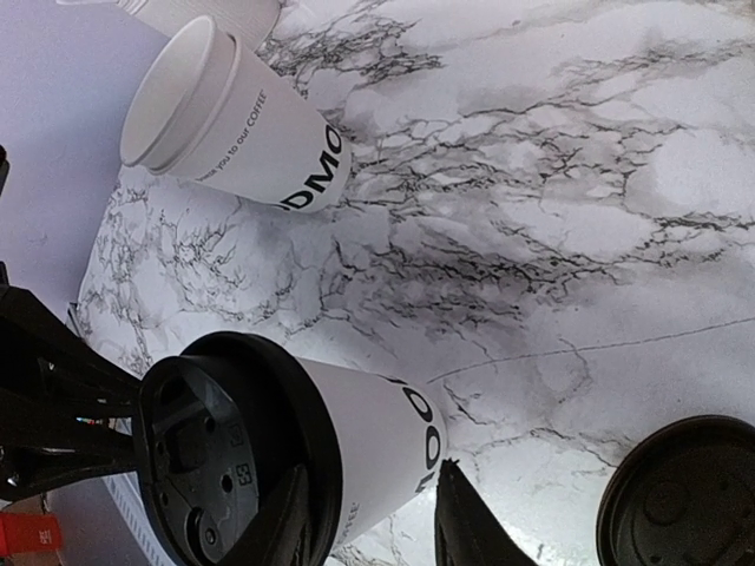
- If a background remover erased everything farther away than the nearer of the lidless white cup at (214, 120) and the lid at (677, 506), would the lidless white cup survive?
Options: no | yes
- no
- If the image is turned a quarter turn counterclockwise, does the lidless white cup end up lower or higher than the lid?
Options: lower | higher
- lower
- After a horizontal flip of the picture, would the lidless white cup sit further to the right or left than the lid?
Options: left | right
- right
- A robot reported the lid as the less distant object compared with the lidless white cup. Was that report accurate?
Options: no | yes
- yes
- If this photo were flipped upside down, would the lid appear above the lidless white cup?
Options: yes | no
- yes
